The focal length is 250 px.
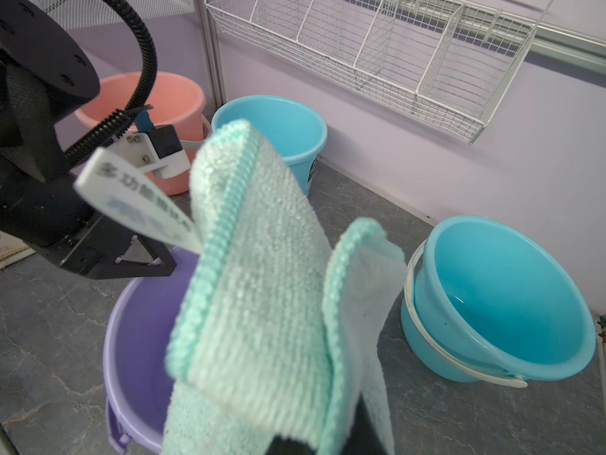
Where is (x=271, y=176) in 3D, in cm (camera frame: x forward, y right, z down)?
(7.0, -0.8, -1.3)

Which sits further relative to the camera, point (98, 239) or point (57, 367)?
point (57, 367)

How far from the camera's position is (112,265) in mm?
219

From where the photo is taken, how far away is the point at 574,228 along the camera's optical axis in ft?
1.55

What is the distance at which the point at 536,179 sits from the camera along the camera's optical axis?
468 millimetres

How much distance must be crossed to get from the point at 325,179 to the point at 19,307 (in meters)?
0.63

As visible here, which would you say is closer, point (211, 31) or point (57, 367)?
point (57, 367)

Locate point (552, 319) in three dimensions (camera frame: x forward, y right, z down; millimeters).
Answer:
(330, 345, 118)

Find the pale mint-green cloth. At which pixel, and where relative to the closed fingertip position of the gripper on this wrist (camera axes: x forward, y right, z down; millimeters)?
(263, 295), offset (-36, -21, -35)

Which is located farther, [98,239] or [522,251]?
[522,251]

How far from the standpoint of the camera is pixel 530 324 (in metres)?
0.35

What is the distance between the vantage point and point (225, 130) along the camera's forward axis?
7.2 centimetres

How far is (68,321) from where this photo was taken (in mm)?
441

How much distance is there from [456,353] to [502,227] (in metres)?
0.19

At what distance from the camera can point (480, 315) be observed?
1.383 ft

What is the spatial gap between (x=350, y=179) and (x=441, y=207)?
0.809 ft

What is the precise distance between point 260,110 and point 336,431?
1.837 ft

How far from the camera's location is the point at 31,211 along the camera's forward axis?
0.588ft
